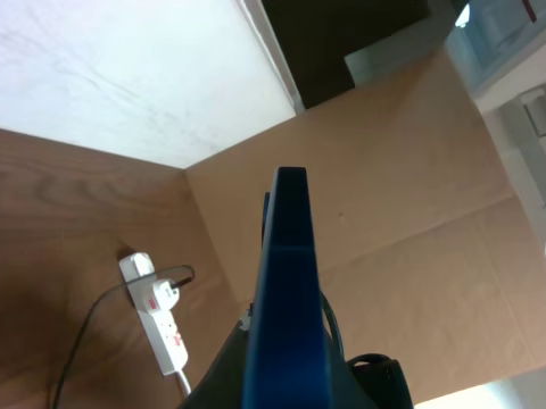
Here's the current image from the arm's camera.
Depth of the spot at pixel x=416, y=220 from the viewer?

90.7cm

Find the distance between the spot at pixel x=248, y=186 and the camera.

101.4cm

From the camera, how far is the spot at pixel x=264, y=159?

100.3cm

